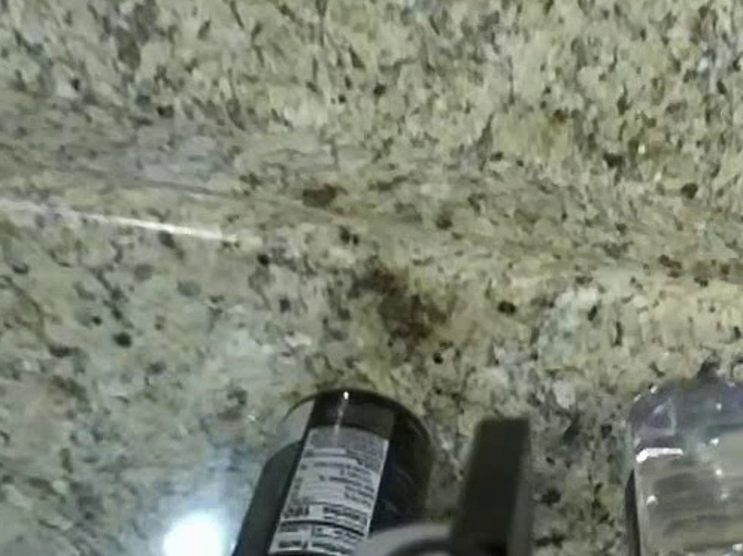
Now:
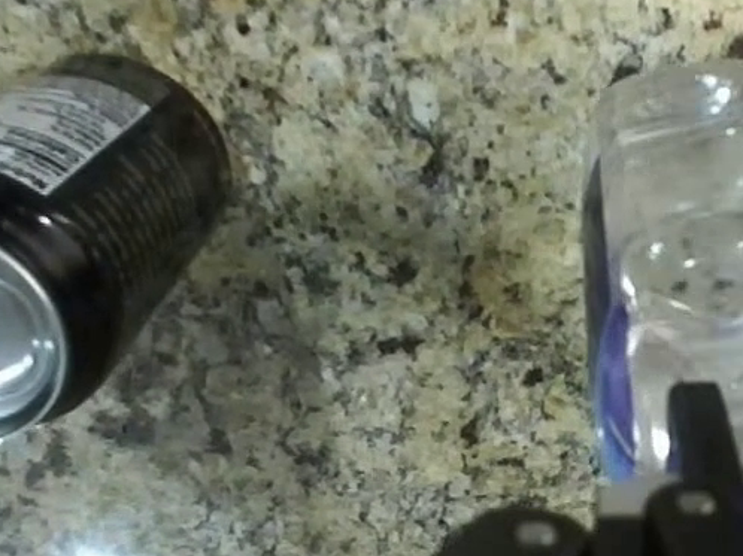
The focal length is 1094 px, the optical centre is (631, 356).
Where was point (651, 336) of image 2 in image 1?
out of view
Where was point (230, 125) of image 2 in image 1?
[428, 417]
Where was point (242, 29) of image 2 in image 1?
[437, 360]
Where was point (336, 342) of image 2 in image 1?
hidden
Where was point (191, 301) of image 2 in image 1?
hidden
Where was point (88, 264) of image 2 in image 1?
out of view
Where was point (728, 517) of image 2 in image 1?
on the gripper
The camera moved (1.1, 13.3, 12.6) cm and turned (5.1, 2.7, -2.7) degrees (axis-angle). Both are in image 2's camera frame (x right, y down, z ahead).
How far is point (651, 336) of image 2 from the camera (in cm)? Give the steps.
In image 1: out of view, so can't triangulate
Depth by eye: about 18.2 cm
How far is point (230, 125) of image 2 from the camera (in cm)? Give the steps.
In image 1: (428, 417)
Lens distortion: small
Without the rotation = (428, 417) rotated by (-5.1, -2.7, 2.7) degrees = (367, 505)
Disparity in y = 505 - 125 = 380 px
Pixels from centre = 505 - 356 = 149 px
Depth = (focal length * move down - pixels from centre * move ahead) / disparity = (1094 * 13.3 - 149 * 12.6) / 380 = (14550.2 - 1877.4) / 380 = 12672.8 / 380 = 33.3 cm
